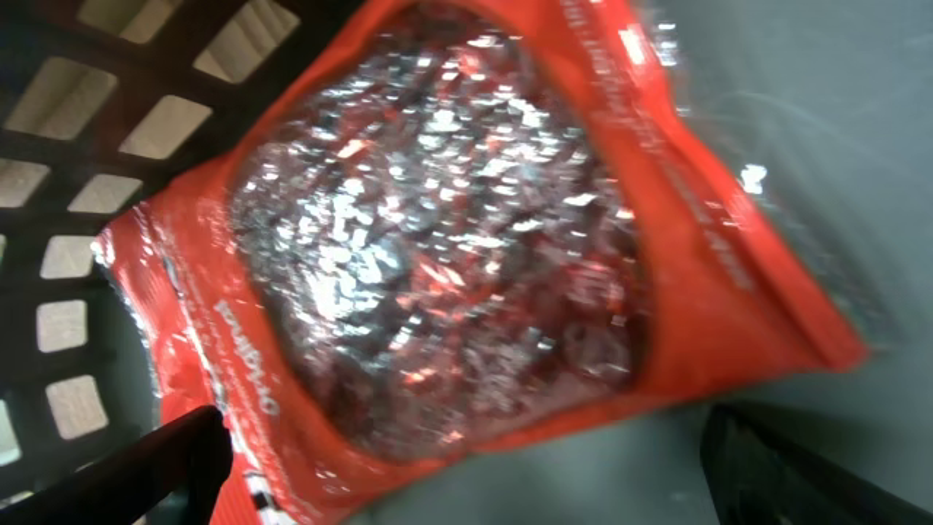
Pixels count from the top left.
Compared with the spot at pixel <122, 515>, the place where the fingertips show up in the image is higher.
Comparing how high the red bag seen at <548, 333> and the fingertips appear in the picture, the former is higher.
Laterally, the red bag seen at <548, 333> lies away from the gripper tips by 1.6 centimeters right.
